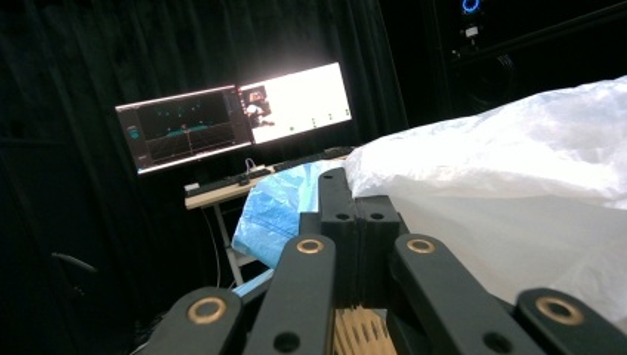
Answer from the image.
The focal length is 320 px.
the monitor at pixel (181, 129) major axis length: 2 ft
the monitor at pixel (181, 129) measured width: 1 ft
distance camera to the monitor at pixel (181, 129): 5 ft
